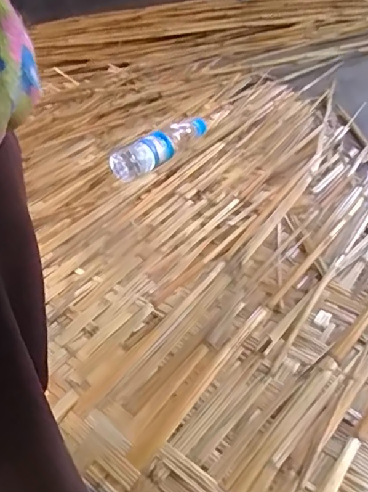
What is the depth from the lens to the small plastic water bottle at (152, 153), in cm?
95.9
